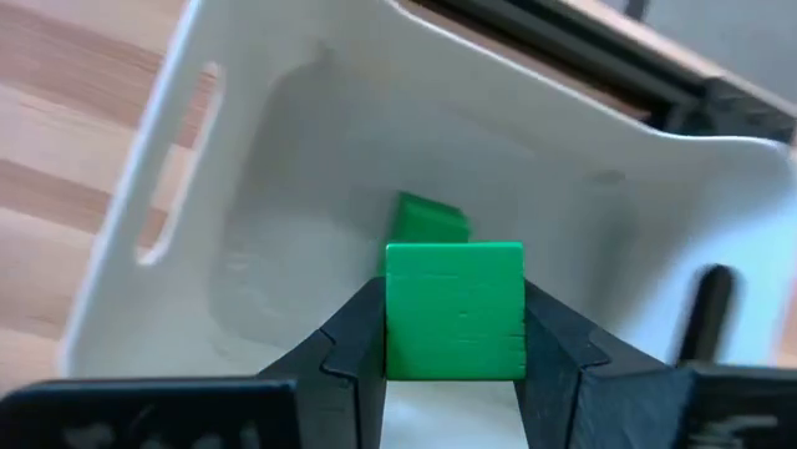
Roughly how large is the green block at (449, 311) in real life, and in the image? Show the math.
Real span ~ 2.9 cm
Endpoints: (386, 311), (523, 311)
Span in pixels = 523 - 386 = 137 px
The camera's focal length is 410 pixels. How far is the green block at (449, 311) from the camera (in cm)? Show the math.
Depth = focal length * real span / span in pixels = 410 * 2.9 / 137 = 8.7 cm
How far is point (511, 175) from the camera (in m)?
0.195
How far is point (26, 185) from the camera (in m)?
0.156
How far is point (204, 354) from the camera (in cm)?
17.2
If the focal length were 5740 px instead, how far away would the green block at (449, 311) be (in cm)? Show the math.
Depth = focal length * real span / span in pixels = 5740 * 2.9 / 137 = 121.5 cm
